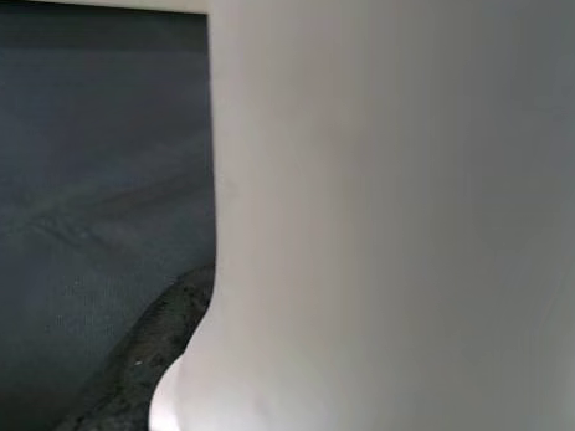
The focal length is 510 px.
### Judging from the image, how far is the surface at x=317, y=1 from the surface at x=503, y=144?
Just about 0.02 metres.

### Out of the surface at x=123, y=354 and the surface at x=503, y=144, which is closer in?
Pretty sure it's the surface at x=503, y=144.

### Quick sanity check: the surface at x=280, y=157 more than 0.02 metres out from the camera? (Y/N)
Y.

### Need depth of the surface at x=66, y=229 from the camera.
0.22 metres, roughly.

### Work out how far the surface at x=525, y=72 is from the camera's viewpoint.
About 0.04 metres.

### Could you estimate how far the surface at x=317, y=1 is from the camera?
The depth is 0.04 metres.

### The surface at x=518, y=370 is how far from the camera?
Approximately 0.05 metres.

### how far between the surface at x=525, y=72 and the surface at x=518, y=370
approx 0.03 metres

